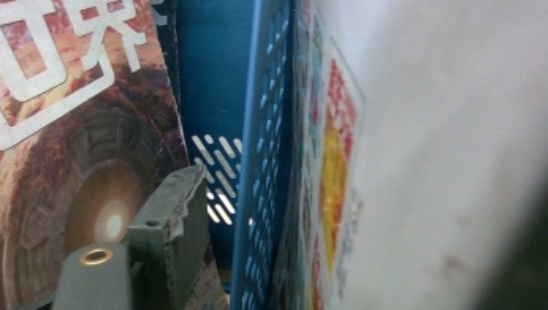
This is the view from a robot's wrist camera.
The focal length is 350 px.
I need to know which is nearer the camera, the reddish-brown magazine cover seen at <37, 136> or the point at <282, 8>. The reddish-brown magazine cover seen at <37, 136>.
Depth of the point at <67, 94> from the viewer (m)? 0.112 m.
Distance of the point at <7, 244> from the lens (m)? 0.094 m.
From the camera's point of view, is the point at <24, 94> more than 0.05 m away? Yes.
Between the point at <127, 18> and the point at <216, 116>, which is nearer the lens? The point at <127, 18>.
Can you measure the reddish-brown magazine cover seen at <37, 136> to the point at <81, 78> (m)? 0.027 m.
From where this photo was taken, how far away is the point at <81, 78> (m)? 0.118 m.
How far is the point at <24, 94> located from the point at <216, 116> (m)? 0.142 m.
